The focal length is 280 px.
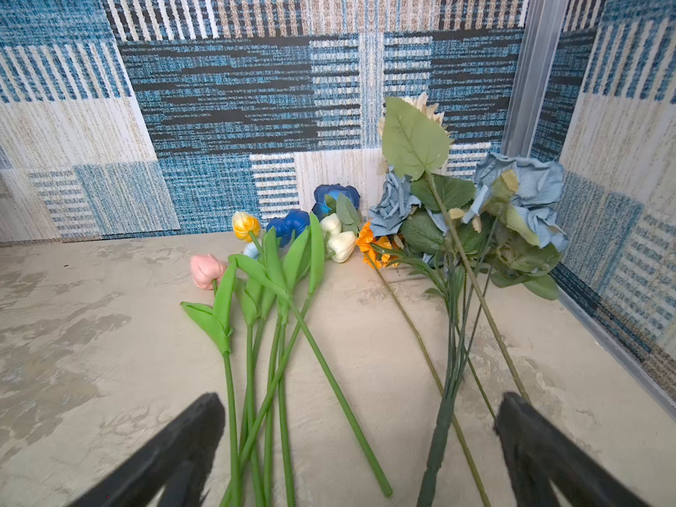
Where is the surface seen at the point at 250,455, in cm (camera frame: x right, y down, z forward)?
(-5.9, 13.1, 20.4)

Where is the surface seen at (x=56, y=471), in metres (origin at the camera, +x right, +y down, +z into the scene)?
(-0.189, 0.138, 0.210)

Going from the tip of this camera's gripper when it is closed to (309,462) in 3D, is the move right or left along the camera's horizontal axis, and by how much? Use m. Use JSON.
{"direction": "left", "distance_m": 0.024}

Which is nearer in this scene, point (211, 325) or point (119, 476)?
point (119, 476)

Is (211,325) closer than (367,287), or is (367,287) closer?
(211,325)

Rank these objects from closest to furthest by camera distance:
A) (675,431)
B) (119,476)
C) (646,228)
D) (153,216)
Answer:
(119,476) < (675,431) < (646,228) < (153,216)

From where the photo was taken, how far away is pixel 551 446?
67 millimetres

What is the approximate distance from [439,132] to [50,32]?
19.89 inches

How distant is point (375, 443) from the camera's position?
202 millimetres

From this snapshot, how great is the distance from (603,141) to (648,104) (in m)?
0.052

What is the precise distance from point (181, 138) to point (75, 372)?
32.0 centimetres

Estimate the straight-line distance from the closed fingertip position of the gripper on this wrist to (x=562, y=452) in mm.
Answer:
57

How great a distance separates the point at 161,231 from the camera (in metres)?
0.526

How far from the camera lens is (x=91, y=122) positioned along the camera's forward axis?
444 millimetres

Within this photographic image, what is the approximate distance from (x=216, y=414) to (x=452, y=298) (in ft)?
0.708

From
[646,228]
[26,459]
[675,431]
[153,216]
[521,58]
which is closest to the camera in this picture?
[675,431]

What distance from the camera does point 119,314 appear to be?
0.335 metres

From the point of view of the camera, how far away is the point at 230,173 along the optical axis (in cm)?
48.1

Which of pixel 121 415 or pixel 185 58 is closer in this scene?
pixel 121 415

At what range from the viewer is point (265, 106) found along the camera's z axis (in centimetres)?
43.3

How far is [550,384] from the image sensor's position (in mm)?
223

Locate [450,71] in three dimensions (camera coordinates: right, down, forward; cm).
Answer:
(16.6, -25.0, 40.4)

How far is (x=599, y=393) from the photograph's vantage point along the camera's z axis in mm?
213

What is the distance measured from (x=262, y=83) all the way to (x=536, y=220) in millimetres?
392

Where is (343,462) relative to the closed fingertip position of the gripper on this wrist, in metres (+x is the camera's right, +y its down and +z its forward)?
(-0.002, 0.083, 0.100)

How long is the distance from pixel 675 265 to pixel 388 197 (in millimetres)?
270

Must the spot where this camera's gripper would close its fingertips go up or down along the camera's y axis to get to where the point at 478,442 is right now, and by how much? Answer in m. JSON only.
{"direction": "down", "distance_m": 0.075}
